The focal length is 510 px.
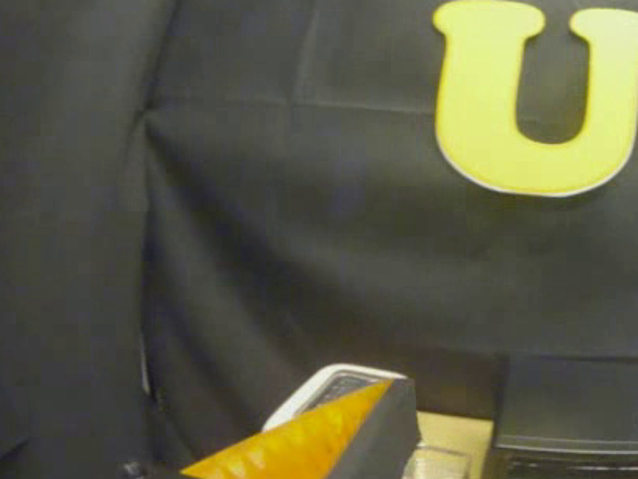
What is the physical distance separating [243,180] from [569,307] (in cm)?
58.2

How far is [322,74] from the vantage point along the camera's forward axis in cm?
79.1

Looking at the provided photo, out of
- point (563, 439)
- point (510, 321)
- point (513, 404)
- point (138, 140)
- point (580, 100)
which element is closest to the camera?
point (563, 439)

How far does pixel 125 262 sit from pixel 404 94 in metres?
0.576

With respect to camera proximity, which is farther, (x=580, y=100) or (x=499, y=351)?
(x=499, y=351)

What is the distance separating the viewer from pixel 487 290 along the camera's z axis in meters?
0.740

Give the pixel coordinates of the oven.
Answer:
(566, 462)

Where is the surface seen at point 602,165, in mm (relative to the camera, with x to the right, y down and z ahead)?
(407, -117, 631)

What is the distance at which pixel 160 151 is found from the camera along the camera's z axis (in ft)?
2.882

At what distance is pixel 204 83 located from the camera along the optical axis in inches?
33.65

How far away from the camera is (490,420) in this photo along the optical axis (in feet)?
2.588

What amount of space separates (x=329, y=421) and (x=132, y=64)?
2.714 feet

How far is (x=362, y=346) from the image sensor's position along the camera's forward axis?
84.8 centimetres

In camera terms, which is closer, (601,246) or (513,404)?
(513,404)

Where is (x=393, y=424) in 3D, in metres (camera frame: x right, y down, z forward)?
(0.017, 0.062, 0.138)

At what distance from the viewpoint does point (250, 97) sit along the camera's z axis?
0.833 meters

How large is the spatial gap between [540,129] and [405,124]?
0.210 m

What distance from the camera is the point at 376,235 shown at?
79.4cm
